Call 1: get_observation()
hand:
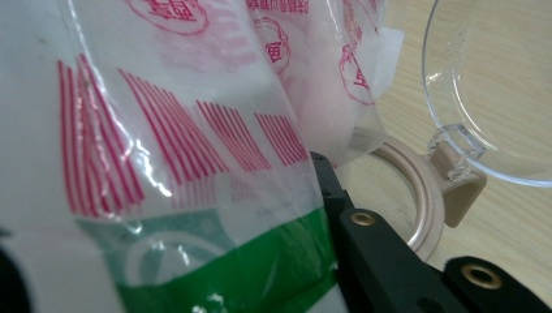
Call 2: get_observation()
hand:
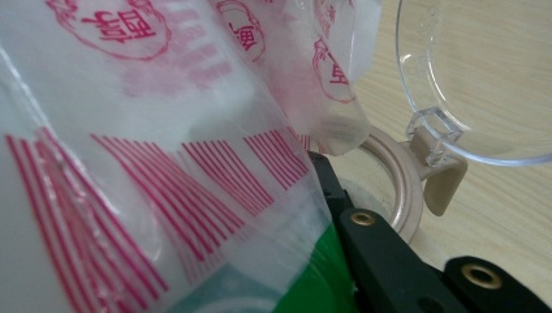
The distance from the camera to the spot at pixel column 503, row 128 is 0.226 meters.
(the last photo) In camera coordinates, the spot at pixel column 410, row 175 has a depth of 0.116 meters.
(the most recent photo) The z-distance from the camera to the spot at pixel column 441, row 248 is 0.182 meters.
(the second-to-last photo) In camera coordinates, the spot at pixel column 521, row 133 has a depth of 0.231 meters.
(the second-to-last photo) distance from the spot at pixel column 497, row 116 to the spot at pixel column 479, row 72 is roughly 0.062 meters
